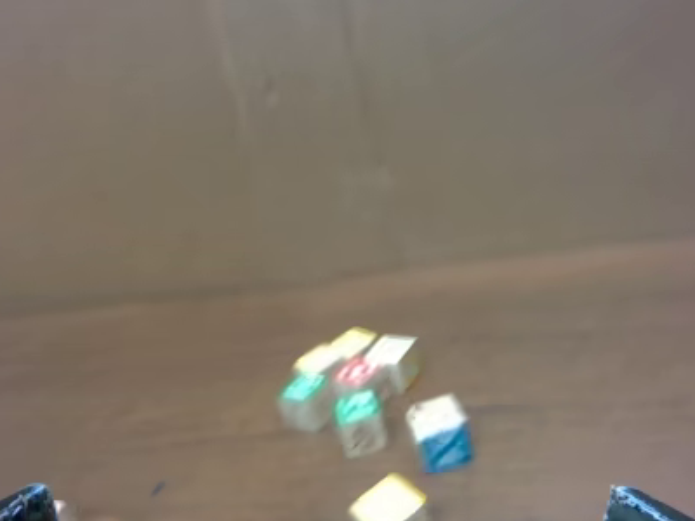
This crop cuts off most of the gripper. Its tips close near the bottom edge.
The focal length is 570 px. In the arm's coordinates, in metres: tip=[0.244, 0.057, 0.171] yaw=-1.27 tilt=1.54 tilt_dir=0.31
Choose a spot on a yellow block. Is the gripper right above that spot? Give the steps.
Yellow block: at (388, 504)
Where the gripper would land: below the image
Offset right in the image: about -0.007 m
Offset up in the image: about 0.150 m
Image right, in the arm's axes = (cos(yaw), sin(yaw)) = (cos(-1.27), sin(-1.27)) = (0.296, -0.955)
Image up, in the arm's axes = (-sin(yaw), cos(yaw)) = (0.955, 0.296)
Move = offset right * image right + offset up * image up = -0.007 * (0.296, -0.955) + 0.150 * (0.955, 0.296) = (0.141, 0.051) m
Target = tip + move = (0.244, 0.057) + (0.141, 0.051) = (0.385, 0.108) m
Length of the move = sqrt(0.141^2 + 0.051^2) = 0.150 m
Lined up (within 0.02 m)? 0.150 >= 0.02, so no
